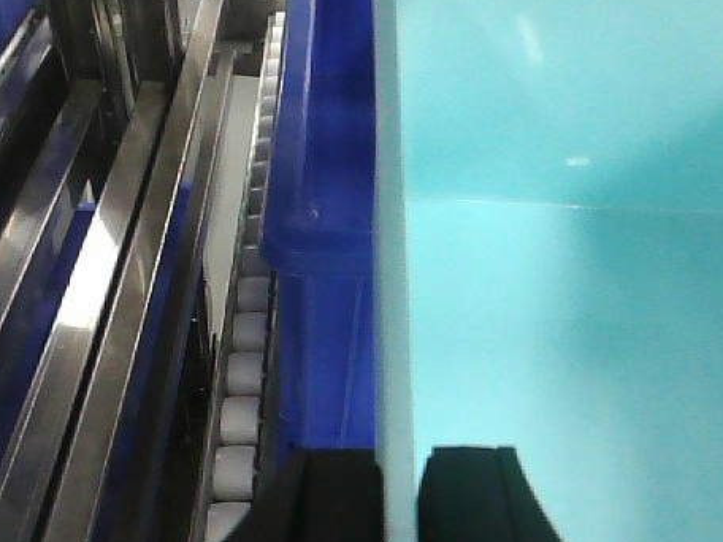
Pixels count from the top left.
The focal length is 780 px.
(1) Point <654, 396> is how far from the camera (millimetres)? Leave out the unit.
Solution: 214
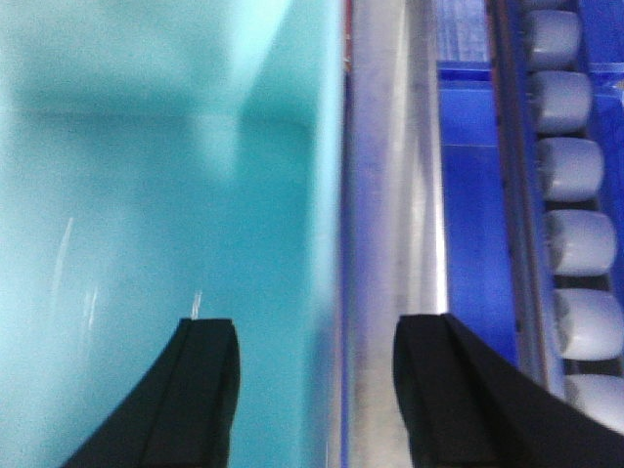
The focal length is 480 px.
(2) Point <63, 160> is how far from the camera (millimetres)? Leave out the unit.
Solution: 230
